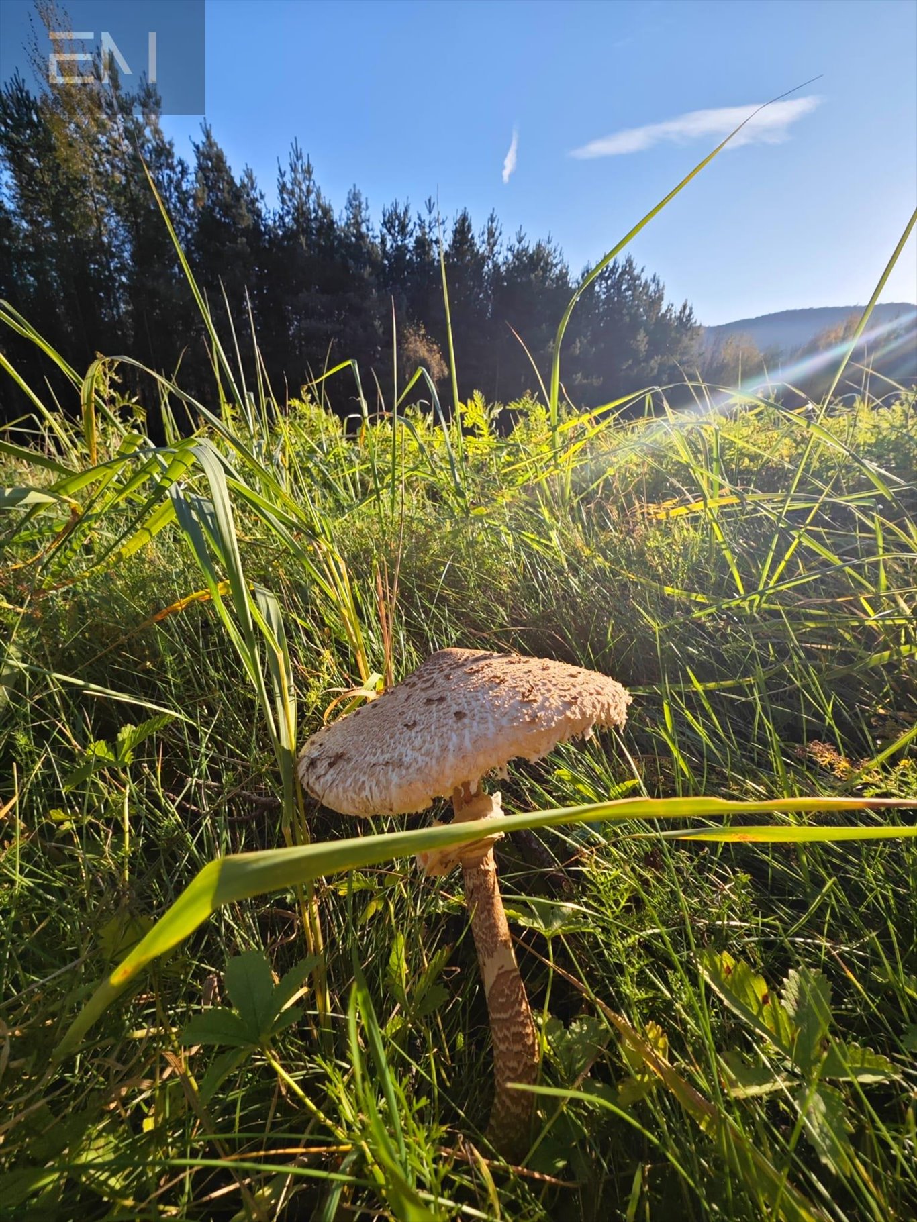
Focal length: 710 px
### How far is the leafy plant near (796, 1051) located from the broad green leaf near (808, 1014)? Use a full sentence.
Going straight from the leafy plant near (796, 1051) to the broad green leaf near (808, 1014) covers 1.7 cm.

### The broad green leaf near (808, 1014) — depth? Use a full sentence.
In this image, the depth of the broad green leaf near (808, 1014) is roughly 32.2 cm.

